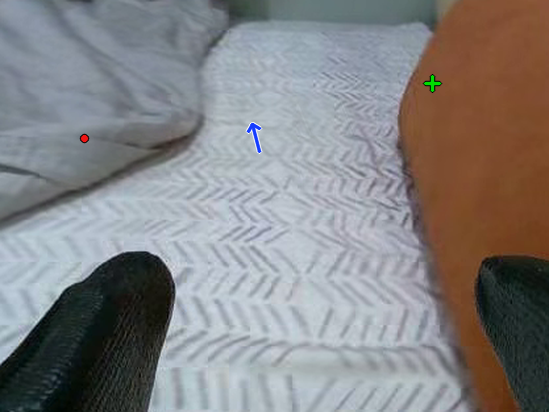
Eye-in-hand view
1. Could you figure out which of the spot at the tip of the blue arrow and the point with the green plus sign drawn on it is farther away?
The spot at the tip of the blue arrow.
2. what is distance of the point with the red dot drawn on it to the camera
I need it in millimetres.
Approximately 569 mm.
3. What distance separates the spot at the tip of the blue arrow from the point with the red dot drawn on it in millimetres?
Approximately 232 mm.
